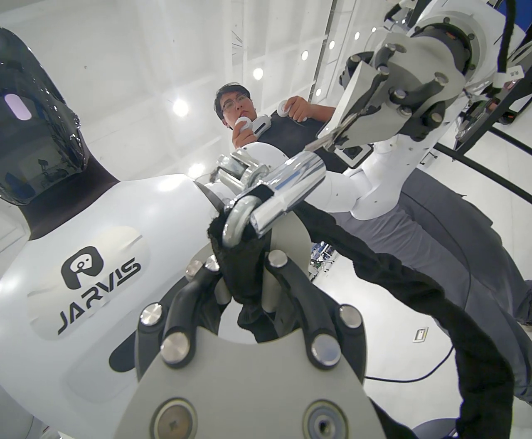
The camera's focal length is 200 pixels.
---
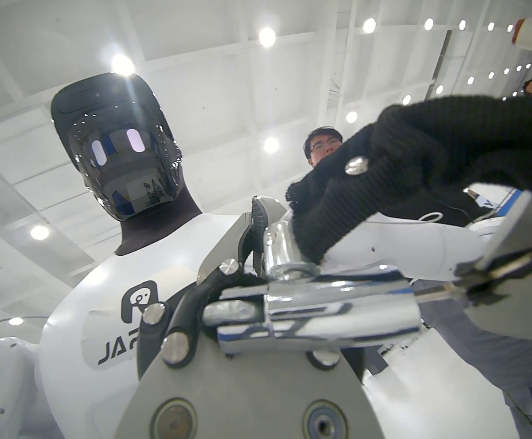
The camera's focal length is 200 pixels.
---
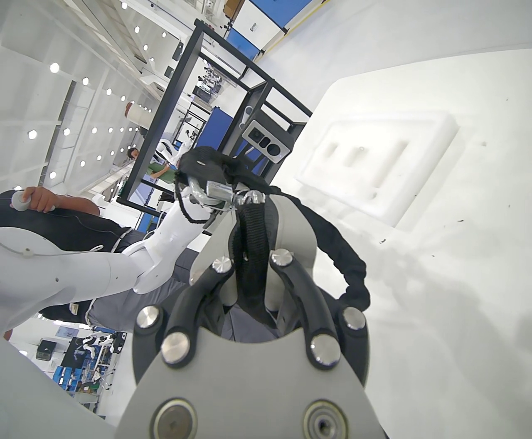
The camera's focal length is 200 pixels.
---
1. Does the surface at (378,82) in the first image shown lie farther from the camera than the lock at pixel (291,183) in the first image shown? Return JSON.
{"estimate": true}
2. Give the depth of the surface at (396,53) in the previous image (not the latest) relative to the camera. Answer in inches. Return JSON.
{"estimate_in": 126.8}
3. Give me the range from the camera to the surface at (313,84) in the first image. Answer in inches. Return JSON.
{"estimate_in": 175.3}
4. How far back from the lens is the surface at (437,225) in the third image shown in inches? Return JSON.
{"estimate_in": 11.3}
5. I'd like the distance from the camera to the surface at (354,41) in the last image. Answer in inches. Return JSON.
{"estimate_in": 91.8}
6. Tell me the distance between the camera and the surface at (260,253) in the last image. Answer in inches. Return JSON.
{"estimate_in": 4.3}
